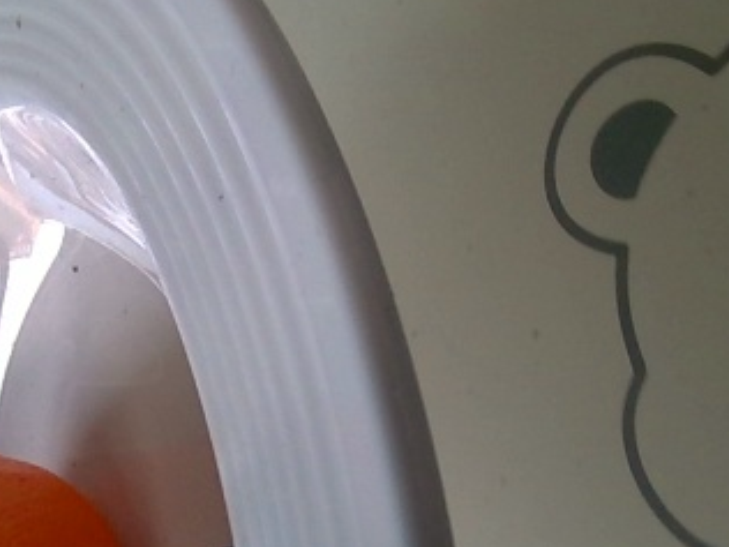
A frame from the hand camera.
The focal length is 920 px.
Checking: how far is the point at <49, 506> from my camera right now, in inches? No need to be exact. approx. 5 inches
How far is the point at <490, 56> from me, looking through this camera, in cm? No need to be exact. approx. 19 centimetres
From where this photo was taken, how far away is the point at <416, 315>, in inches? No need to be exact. approx. 8 inches
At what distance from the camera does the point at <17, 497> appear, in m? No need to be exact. approx. 0.13 metres
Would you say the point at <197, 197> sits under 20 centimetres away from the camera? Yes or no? yes
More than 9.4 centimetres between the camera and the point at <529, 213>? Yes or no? yes
